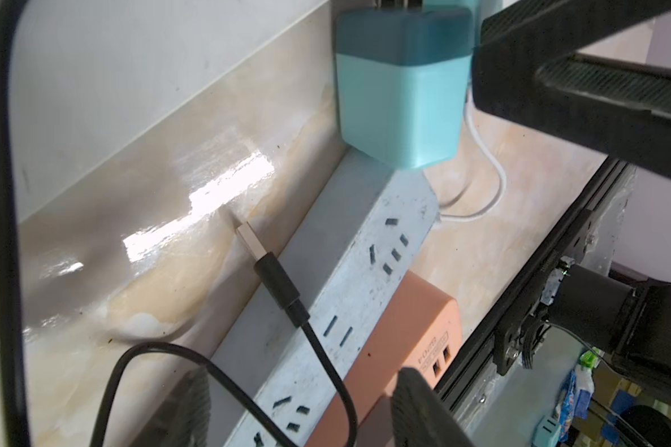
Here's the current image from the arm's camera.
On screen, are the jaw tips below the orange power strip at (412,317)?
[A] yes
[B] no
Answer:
A
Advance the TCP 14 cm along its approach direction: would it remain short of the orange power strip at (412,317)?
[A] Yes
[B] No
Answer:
B
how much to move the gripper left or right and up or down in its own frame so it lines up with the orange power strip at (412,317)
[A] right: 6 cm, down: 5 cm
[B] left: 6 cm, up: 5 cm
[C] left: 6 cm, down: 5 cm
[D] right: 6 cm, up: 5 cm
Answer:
A
